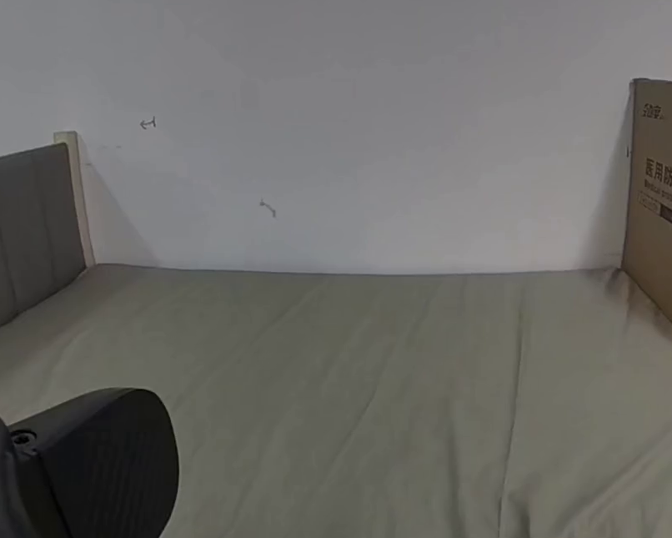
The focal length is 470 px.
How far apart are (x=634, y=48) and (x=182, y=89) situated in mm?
1152

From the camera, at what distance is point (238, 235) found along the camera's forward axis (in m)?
1.250

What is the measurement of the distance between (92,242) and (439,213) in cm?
101.5

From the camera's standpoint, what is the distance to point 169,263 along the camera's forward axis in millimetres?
1320

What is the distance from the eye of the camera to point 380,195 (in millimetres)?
1146

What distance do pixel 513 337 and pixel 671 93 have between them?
606 mm

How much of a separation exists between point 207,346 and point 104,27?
0.892 meters

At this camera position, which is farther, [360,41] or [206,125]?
[206,125]

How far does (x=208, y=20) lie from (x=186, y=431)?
929 millimetres

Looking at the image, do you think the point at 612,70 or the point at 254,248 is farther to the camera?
the point at 254,248

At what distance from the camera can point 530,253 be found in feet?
3.729

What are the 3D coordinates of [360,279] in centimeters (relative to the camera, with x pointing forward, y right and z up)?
(117.5, 6.0, -2.7)

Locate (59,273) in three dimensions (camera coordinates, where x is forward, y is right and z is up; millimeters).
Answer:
(1189, -757, -45)

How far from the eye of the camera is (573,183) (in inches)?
41.40

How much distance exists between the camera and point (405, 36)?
99.4 cm

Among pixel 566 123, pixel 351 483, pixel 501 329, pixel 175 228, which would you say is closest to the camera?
pixel 351 483

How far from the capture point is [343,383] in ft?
2.536

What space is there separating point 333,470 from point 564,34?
1.018 meters

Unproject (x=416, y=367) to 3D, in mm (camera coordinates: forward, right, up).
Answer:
(799, 132, -170)

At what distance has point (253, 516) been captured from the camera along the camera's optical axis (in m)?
0.526

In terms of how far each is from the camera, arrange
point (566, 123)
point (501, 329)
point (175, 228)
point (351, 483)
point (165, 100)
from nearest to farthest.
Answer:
point (351, 483)
point (501, 329)
point (566, 123)
point (165, 100)
point (175, 228)

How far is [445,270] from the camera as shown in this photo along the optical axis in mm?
1191

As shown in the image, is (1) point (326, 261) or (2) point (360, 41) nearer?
(2) point (360, 41)
